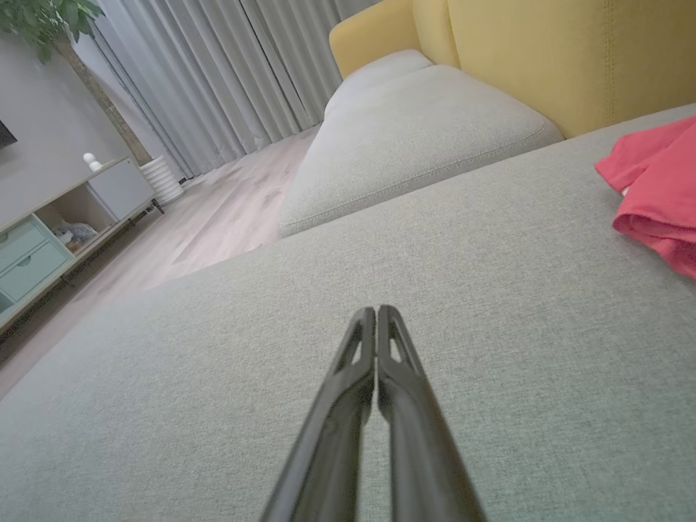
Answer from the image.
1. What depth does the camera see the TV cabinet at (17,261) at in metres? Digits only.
1.92
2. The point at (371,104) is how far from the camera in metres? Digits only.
1.16
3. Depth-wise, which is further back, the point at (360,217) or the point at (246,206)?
point at (246,206)
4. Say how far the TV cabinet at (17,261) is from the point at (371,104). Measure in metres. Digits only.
2.01
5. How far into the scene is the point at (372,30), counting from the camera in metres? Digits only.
2.64
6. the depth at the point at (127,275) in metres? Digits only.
2.10
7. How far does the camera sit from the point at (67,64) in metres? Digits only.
3.09
